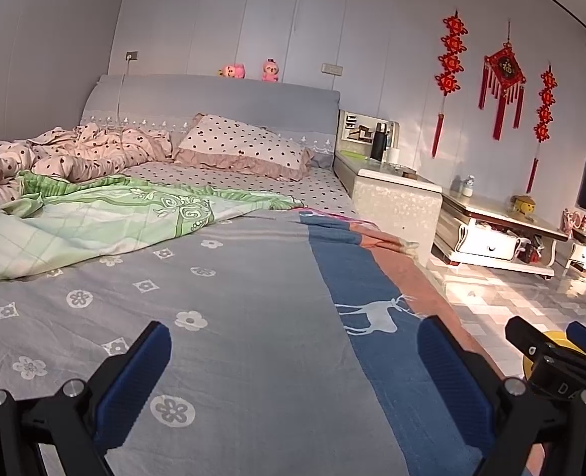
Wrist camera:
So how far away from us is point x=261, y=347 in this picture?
The depth is 0.38m.
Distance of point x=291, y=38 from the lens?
Estimated at 2.09m.
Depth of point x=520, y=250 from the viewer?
About 2.13m.
